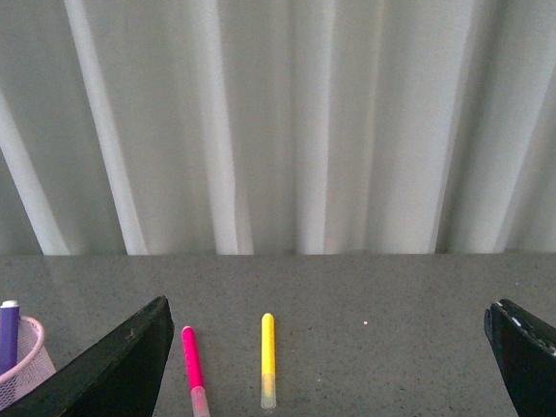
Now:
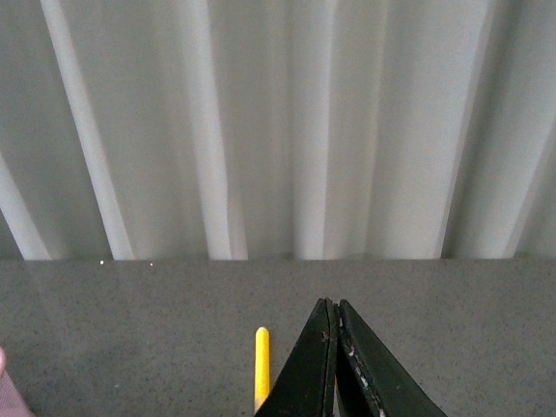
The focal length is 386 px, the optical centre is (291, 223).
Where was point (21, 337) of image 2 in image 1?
[46, 322]
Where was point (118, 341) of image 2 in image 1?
hidden
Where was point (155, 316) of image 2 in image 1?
[169, 304]
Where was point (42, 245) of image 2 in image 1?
[62, 241]
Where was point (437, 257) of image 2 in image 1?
[431, 252]
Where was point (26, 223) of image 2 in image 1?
[48, 219]
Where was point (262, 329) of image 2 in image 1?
[267, 315]
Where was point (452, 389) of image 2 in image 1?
[442, 367]
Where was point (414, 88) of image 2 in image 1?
[407, 93]
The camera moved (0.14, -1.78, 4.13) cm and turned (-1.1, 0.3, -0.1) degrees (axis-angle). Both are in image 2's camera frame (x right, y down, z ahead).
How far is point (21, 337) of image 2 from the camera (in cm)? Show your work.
In image 1: (46, 322)
Lens distortion: small
Corrected for the turn = (46, 322) rotated by (1.1, -0.3, 0.1) degrees = (44, 314)
Parallax in x = 44 - 21 = 23 px
Pixels from centre = 44 - 291 = -247 px
Depth = (focal length * move right - pixels from centre * move ahead) / parallax = (386 * 0.14 - (-247) * 4.13) / 23 = (54.04 - (-1020.11)) / 23 = 1074.15 / 23 = 46.7 cm
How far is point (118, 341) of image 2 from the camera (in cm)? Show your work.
In image 1: hidden, so can't triangulate
Estimated depth: about 46.4 cm
